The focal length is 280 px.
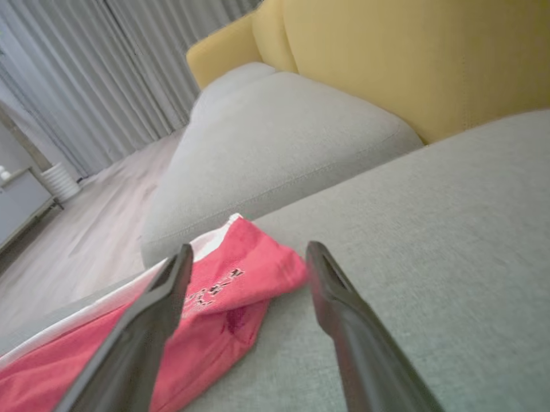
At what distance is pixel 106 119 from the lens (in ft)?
10.662

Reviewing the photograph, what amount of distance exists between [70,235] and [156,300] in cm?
224.2

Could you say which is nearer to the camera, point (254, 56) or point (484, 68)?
point (484, 68)

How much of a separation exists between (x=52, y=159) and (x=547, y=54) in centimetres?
402.9

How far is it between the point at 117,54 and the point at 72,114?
2.953ft

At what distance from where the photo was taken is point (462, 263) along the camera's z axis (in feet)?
0.625

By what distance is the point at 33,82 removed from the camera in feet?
9.613

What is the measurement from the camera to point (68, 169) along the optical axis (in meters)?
3.329

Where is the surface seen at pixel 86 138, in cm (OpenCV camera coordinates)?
(-229.8, -83.9, 328.6)

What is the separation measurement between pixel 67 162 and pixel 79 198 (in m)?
1.052

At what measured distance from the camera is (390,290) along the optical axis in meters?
0.190

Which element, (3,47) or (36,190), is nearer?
(36,190)

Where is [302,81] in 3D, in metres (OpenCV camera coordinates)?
(0.086, -0.405, 0.968)

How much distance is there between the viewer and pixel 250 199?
1.606 feet

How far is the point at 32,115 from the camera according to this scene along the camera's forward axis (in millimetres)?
3051

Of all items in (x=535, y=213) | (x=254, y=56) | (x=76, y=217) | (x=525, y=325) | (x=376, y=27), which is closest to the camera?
(x=525, y=325)

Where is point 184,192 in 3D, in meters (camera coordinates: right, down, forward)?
(-0.183, -0.027, 0.562)

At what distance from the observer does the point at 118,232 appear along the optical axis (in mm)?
1522

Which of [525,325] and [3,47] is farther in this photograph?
[3,47]

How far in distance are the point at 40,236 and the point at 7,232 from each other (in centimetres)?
28.2

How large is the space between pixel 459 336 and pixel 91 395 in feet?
0.568

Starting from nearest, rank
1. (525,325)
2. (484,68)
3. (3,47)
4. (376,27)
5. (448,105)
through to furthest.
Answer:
(525,325), (484,68), (448,105), (376,27), (3,47)

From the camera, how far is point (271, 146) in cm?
55.4
